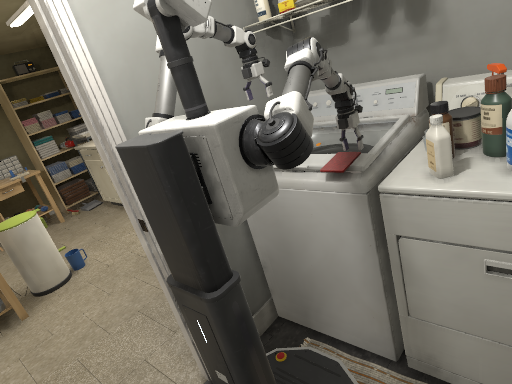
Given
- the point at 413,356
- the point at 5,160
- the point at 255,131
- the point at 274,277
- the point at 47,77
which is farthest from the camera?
the point at 47,77

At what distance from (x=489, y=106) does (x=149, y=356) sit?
6.781 ft

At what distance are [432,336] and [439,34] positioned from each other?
1278mm

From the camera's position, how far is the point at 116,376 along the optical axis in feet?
6.63

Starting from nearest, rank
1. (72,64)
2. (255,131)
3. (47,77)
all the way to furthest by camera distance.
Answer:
(255,131), (72,64), (47,77)

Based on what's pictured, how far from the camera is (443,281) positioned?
124.0 centimetres

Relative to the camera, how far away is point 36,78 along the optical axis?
514.6 cm

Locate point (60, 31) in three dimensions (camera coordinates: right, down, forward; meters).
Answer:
(-0.642, -0.527, 1.178)

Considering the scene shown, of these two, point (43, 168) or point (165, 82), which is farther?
point (43, 168)

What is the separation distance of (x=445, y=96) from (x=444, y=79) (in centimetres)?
8.9

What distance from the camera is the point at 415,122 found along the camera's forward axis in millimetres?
1577

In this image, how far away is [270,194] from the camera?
0.92m

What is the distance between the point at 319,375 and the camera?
54.24 inches

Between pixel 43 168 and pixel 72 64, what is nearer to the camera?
pixel 72 64

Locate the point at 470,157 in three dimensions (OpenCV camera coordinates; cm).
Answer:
(73.7, -11.9, 123.3)

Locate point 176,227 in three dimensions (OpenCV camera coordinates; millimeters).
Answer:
(-186, 83, 840)

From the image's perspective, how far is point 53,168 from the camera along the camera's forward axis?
5035 millimetres

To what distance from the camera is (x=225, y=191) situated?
33.49 inches

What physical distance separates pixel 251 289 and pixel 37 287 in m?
2.22

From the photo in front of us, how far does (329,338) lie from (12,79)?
16.501 feet

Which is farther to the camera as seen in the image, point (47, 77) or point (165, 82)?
point (47, 77)

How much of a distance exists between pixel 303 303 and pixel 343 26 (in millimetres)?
1436

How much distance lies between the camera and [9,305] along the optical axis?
2821mm
